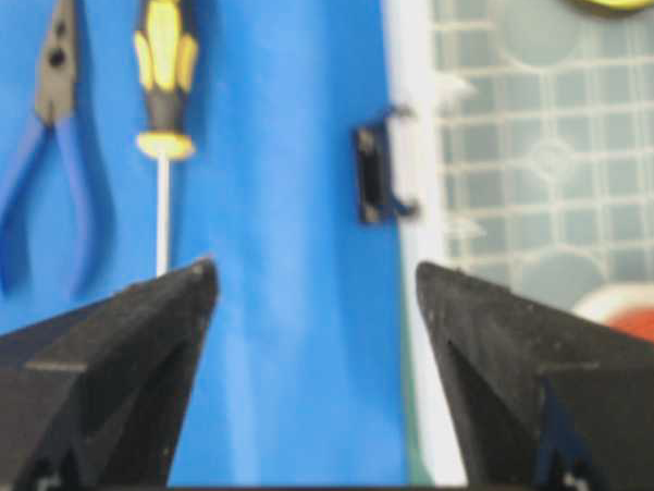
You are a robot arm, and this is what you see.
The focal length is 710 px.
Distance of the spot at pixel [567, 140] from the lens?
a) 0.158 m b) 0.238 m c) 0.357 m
c)

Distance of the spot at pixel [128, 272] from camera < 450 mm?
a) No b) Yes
b)

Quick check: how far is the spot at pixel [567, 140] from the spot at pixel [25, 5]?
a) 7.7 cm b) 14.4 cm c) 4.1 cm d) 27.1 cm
d)

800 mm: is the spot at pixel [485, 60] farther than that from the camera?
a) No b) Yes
a)

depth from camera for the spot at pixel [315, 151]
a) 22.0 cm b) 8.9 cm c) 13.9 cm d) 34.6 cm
d)

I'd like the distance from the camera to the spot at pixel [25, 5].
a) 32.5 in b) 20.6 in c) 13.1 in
c)

